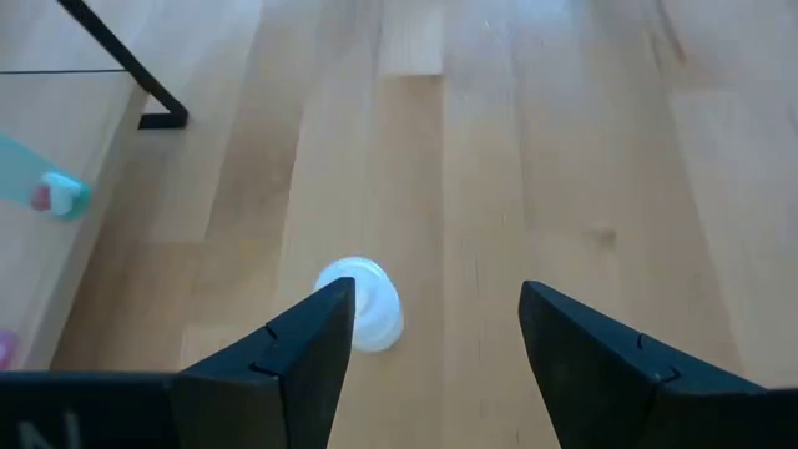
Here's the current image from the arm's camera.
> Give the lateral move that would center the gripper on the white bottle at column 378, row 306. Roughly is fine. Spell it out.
left by two centimetres
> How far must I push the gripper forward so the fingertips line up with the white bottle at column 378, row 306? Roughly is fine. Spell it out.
five centimetres
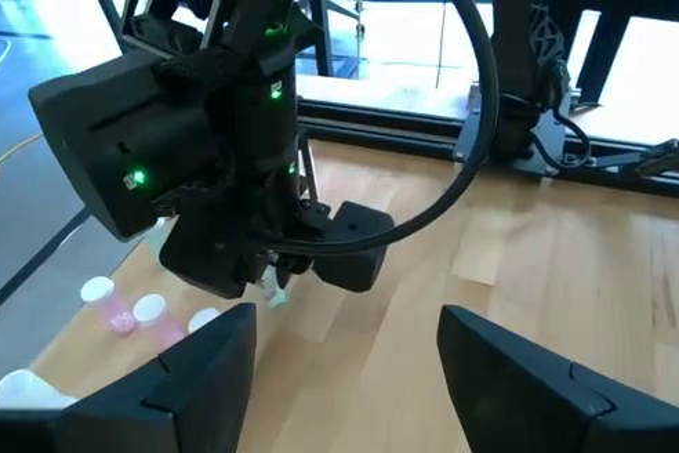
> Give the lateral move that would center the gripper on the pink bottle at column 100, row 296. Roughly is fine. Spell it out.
left by nineteen centimetres
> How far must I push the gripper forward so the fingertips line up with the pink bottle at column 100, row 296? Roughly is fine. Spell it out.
twenty-five centimetres
